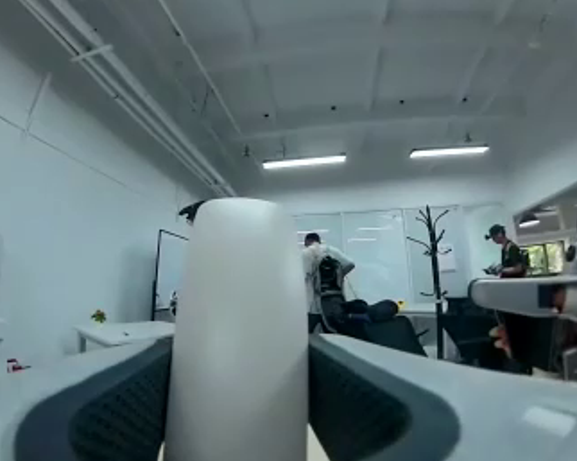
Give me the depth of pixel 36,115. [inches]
55.0 inches.
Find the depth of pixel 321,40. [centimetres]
265.8 centimetres.
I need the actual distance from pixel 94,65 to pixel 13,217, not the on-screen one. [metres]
1.301 metres.
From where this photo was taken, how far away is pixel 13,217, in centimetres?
127.4 centimetres.
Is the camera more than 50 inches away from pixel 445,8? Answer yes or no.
Yes.
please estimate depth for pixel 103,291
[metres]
2.193 metres.
